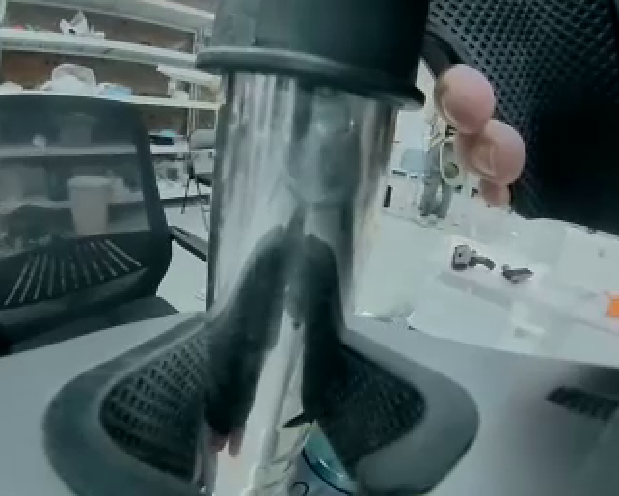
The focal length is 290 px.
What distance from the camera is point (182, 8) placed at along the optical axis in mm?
1869

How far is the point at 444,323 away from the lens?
4.740ft

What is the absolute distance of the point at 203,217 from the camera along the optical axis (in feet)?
8.514

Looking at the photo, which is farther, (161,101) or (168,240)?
(161,101)

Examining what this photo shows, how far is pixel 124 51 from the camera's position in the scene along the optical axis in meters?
1.832

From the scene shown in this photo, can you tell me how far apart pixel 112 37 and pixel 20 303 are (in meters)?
2.960

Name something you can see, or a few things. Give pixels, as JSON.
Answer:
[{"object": "shiny vacuum wand", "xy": [288, 263]}]

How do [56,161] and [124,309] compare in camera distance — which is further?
[124,309]

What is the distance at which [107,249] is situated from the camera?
60.6cm

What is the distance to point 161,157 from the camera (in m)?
2.885

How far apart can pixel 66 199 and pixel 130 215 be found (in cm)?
15.9

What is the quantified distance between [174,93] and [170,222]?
4.031 ft

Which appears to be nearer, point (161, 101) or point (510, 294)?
point (510, 294)

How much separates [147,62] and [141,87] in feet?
0.934

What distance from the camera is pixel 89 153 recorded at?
0.540 m

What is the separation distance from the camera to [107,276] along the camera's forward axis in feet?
2.045

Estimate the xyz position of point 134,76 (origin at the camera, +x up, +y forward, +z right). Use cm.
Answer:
(172.2, 232.0, -179.9)

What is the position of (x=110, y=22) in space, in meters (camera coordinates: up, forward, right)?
(2.142, 1.878, -1.914)
